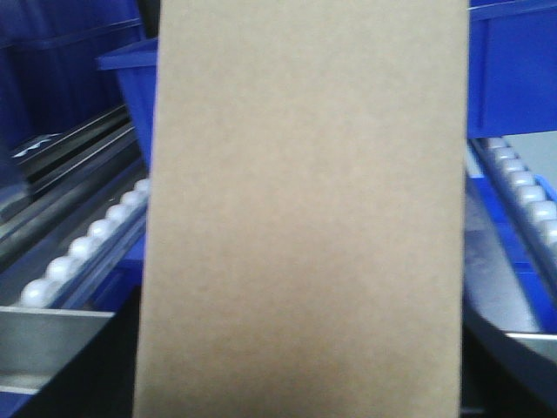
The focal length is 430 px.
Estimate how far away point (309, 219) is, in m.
0.08
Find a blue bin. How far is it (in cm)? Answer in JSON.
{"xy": [514, 70], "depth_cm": 52.7}
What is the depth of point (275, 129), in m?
0.08
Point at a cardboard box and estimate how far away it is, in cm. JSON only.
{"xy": [305, 218], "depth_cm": 7.9}
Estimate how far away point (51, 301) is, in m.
0.38
